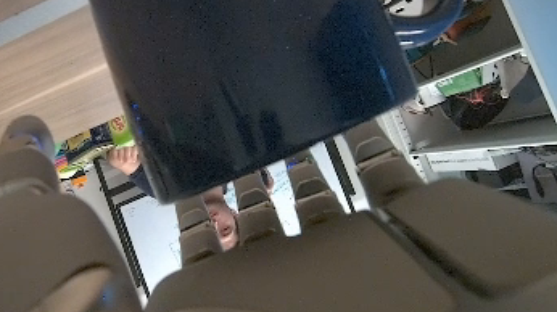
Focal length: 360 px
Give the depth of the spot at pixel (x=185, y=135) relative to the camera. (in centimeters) 8.7 cm
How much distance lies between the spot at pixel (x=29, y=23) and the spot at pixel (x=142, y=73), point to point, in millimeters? 119 mm
